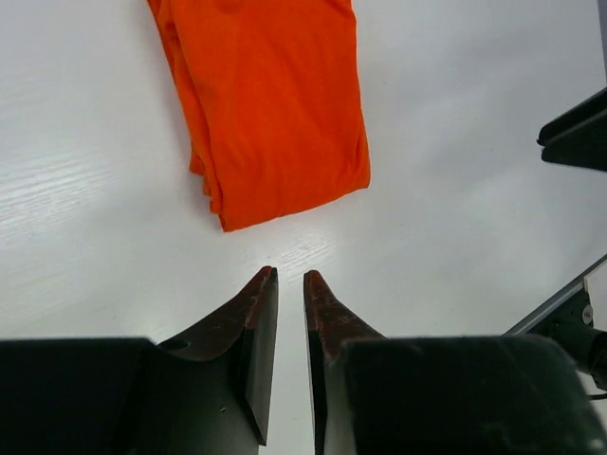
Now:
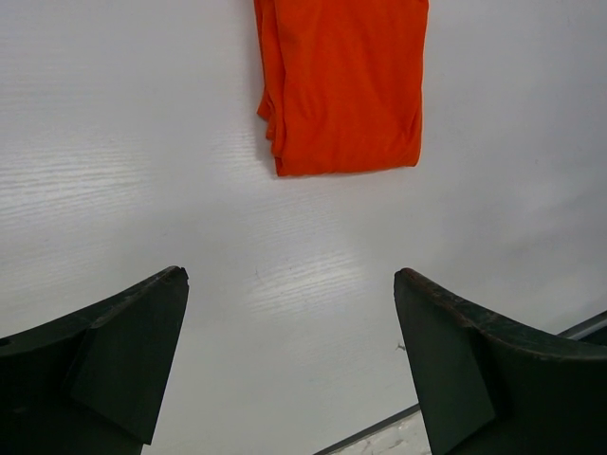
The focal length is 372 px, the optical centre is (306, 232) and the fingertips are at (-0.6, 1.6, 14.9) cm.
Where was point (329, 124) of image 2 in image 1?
[267, 170]
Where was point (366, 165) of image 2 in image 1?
[315, 201]
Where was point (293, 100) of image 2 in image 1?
[223, 154]
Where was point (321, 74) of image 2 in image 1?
[249, 120]
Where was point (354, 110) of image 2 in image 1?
[292, 149]
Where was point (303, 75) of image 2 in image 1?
[229, 127]
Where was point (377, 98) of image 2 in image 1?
[316, 130]
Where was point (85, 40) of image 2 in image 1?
out of view
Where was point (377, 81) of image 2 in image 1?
[313, 112]
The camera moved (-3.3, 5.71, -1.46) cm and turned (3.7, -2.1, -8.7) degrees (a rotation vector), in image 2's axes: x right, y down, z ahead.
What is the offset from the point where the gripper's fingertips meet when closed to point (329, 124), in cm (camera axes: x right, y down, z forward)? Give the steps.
Match in image 1: (267, 170)
Lens distortion: small
Without the rotation = (267, 170) rotated by (-3.7, 2.1, 8.7) degrees = (289, 190)
Disparity in y = 190 − 124 = 66 px
Pixels from centre = 190 − 232 = -42 px
Depth = (focal length × move down − pixels from centre × move ahead) ÷ disparity = (372 × 5.71 − (-42) × (-1.46)) ÷ 66 = (2124.12 − 61.32) ÷ 66 = 2062.8 ÷ 66 = 31.3 cm
Right of the camera = (x − centre x) × depth ÷ focal length = (329 − 306) × 31.3 ÷ 372 = 1.9 cm
Down from the camera = (y − centre y) × depth ÷ focal length = (124 − 232) × 31.3 ÷ 372 = -9.1 cm
From the fingertips = (right, down, depth) − fingertips = (1.9, -9.1, 31.3) − (-0.6, 1.6, 14.9) = (2.5, -10.7, 16.4) cm
Is that point where the fingertips would close? no
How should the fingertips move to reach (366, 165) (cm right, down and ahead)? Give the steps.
Match in image 1: (315, 201)
Lens distortion: small
Without the rotation = (315, 201) rotated by (-3.7, 2.1, 8.7) degrees = (331, 228)
Disparity in y = 228 − 165 = 63 px
Pixels from centre = 228 − 232 = -4 px
Depth = (focal length × move down − pixels from centre × move ahead) ÷ disparity = (372 × 5.71 − (-4) × (-1.46)) ÷ 63 = (2124.12 − 5.84) ÷ 63 = 2118.28 ÷ 63 = 33.6 cm
Right of the camera = (x − centre x) × depth ÷ focal length = (366 − 306) × 33.6 ÷ 372 = 5.4 cm
Down from the camera = (y − centre y) × depth ÷ focal length = (165 − 232) × 33.6 ÷ 372 = -6.1 cm
From the fingertips = (right, down, depth) − fingertips = (5.4, -6.1, 33.6) − (-0.6, 1.6, 14.9) = (6.0, -7.7, 18.7) cm
Is that point where the fingertips would close? no
